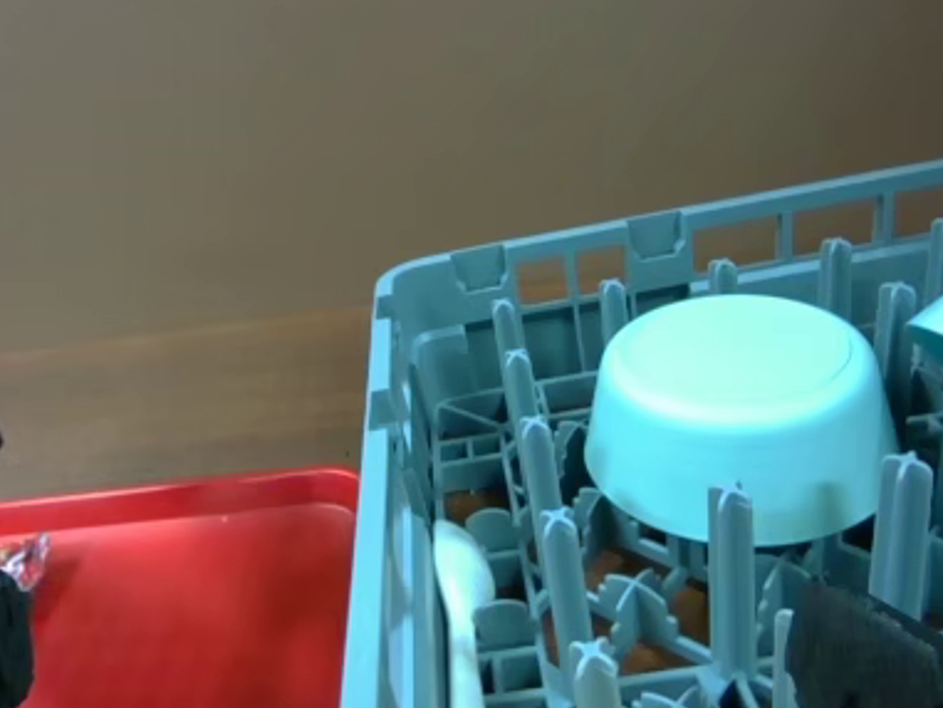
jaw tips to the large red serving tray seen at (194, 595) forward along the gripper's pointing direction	21.8 cm
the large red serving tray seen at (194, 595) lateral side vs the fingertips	Left
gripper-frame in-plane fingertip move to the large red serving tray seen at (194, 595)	Left by 10.3 cm and down by 20.7 cm
